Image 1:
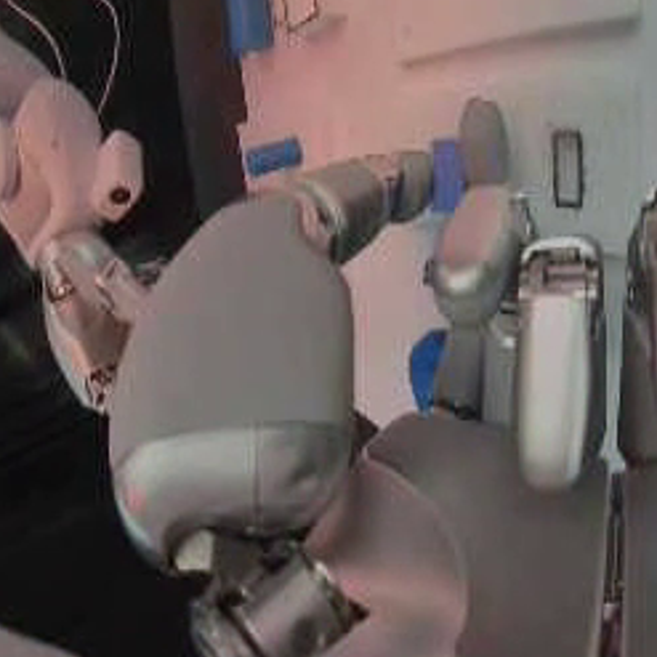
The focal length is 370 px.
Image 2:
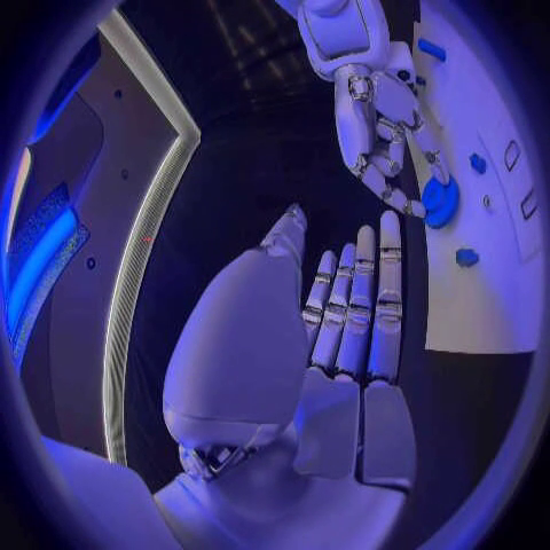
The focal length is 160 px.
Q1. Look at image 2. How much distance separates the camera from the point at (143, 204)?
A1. about 1.057 m

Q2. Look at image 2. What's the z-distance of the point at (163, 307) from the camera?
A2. about 0.888 m

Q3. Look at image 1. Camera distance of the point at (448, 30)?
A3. about 0.118 m

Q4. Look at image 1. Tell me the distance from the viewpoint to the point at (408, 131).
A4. about 0.161 m

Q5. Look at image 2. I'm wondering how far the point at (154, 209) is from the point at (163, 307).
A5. about 0.801 m

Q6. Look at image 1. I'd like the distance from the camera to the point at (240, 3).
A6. about 0.225 m

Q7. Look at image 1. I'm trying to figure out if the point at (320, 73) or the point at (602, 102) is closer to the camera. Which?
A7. the point at (602, 102)

